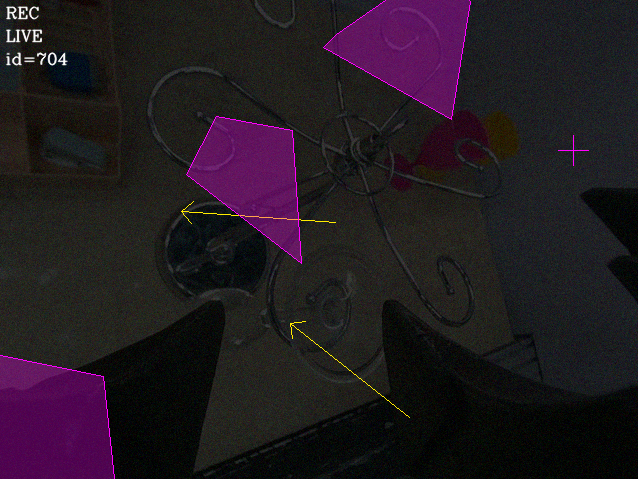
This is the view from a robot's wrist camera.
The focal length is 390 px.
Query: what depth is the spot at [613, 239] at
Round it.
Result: 0.68 metres.
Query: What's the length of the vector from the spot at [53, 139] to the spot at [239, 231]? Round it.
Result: They're about 0.22 metres apart.
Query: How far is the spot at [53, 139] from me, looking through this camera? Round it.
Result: I'd say 0.39 metres.
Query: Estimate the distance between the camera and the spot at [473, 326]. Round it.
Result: 0.75 metres or so.
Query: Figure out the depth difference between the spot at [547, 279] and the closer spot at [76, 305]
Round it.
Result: Estimated 0.37 metres.
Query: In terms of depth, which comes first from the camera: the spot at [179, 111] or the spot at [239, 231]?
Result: I'd say the spot at [239, 231].
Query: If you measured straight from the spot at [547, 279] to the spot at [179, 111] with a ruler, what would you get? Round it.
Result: Somewhere around 0.75 metres.
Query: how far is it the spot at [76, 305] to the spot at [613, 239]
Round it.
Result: They're about 0.83 metres apart.
